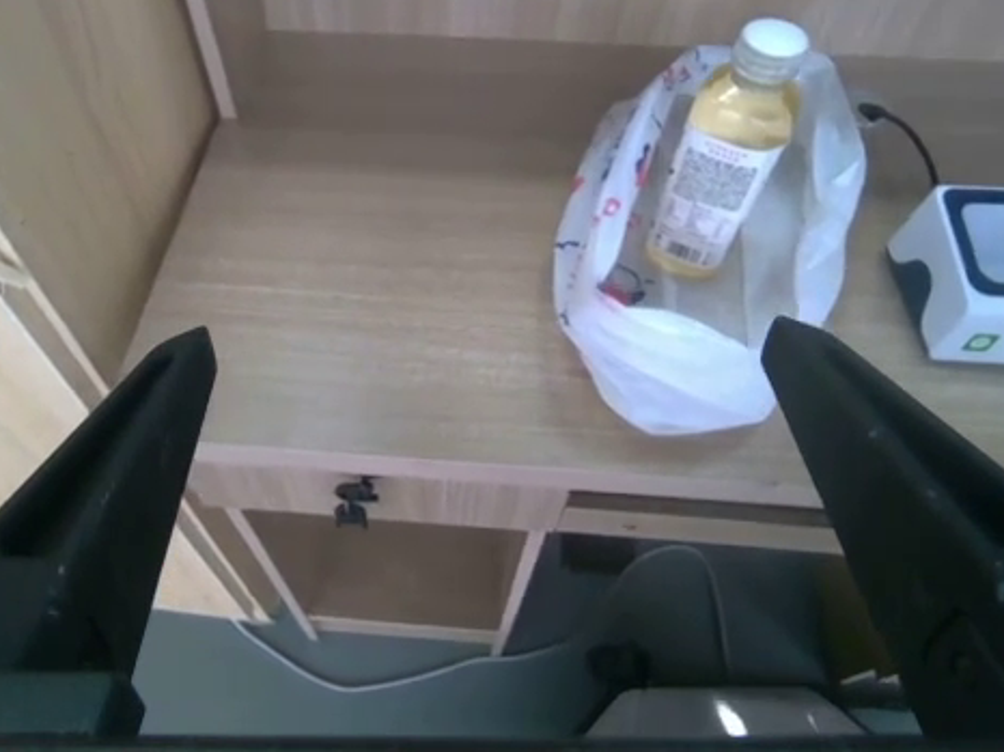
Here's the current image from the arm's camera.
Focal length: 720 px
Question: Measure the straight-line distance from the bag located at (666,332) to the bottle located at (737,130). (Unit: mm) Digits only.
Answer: 138

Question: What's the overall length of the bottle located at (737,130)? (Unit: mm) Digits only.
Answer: 174

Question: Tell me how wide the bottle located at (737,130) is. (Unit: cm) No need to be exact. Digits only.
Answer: 6

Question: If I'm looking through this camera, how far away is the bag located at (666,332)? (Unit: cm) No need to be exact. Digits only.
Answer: 39

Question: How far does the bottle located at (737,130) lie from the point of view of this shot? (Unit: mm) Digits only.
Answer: 422

